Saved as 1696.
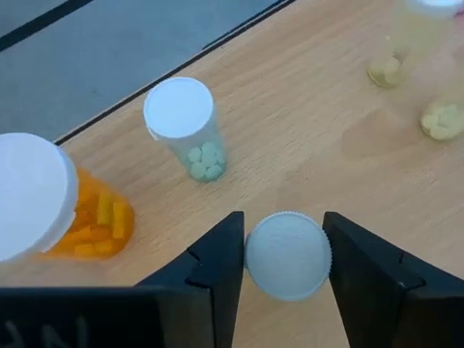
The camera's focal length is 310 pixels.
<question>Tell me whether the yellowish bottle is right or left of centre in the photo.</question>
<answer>Right.</answer>
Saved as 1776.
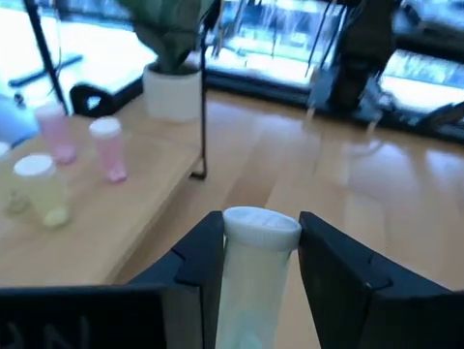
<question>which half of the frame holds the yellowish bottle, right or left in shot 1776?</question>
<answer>Left.</answer>
